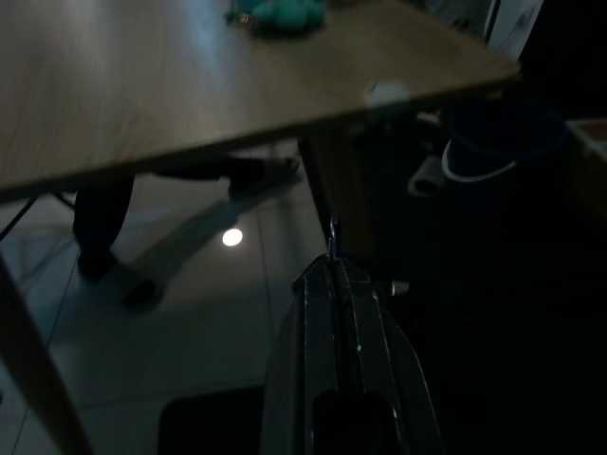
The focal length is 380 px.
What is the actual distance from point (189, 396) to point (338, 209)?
0.60 m

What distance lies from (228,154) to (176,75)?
12.7cm

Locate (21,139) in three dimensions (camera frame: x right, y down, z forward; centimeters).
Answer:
(-21.6, -6.7, 28.8)

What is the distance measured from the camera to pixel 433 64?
33.2cm

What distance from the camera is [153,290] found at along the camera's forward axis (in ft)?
3.42

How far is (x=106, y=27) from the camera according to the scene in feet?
1.47

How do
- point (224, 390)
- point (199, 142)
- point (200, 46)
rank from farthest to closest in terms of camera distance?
point (224, 390), point (200, 46), point (199, 142)

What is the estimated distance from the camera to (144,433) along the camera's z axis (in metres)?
0.80

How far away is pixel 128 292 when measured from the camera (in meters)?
1.00

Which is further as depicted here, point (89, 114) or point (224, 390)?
point (224, 390)

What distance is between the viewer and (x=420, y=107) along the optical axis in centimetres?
30.0

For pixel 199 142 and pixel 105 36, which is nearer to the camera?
pixel 199 142

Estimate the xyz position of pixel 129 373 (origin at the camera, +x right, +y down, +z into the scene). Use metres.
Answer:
(-0.416, 0.341, 0.894)

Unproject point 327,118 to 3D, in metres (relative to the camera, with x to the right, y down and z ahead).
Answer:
(0.016, -0.081, 0.283)

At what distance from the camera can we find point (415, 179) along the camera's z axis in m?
1.27

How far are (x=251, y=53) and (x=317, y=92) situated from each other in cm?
10.5

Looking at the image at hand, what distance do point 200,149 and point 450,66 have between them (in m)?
0.22

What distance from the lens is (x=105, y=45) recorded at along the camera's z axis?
410mm

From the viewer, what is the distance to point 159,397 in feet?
2.79

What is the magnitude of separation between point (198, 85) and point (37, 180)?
0.485 feet

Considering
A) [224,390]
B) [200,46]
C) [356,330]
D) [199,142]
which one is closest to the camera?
[356,330]

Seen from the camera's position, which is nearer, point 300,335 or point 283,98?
point 300,335

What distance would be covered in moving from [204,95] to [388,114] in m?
0.15
